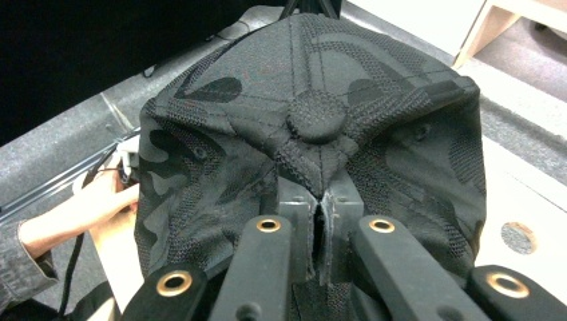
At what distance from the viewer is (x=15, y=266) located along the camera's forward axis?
37.8 centimetres

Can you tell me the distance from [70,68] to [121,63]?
212mm

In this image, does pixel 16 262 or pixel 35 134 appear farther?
pixel 35 134

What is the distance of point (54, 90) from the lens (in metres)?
1.290

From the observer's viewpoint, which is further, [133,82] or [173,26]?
[133,82]

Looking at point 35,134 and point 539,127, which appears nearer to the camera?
point 539,127

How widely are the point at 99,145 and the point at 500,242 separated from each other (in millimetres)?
1620

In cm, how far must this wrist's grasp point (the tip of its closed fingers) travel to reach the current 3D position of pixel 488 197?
46.9

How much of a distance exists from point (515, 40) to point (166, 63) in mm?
1965

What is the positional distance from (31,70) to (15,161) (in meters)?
0.540

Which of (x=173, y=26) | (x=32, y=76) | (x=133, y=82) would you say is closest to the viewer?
(x=32, y=76)

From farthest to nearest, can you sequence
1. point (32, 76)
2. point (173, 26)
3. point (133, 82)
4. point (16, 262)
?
point (133, 82) → point (173, 26) → point (32, 76) → point (16, 262)

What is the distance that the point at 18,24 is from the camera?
104.6cm

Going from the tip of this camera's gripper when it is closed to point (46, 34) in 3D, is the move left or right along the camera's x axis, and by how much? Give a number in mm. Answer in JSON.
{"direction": "left", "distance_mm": 925}

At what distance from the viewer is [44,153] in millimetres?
1445

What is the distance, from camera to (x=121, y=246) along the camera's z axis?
0.458 metres

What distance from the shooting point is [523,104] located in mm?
1316

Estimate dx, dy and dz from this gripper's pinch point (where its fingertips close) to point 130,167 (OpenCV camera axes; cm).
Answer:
(-22.2, 0.1, 29.4)

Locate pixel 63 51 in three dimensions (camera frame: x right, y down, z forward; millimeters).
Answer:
(-913, -459, 1201)

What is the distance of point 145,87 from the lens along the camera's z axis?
1645mm

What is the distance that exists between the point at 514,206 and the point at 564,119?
1.224 metres

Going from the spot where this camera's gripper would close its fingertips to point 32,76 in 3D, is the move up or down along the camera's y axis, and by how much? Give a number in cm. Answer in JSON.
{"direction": "up", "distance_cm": 36.0}

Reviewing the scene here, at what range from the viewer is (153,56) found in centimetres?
148.0

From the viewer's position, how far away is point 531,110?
1298mm

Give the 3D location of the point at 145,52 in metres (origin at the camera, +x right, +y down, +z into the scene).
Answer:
(-0.683, -0.541, 1.438)

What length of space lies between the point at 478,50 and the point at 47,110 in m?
2.146

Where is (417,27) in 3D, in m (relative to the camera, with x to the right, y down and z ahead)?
(0.698, -0.689, 1.483)
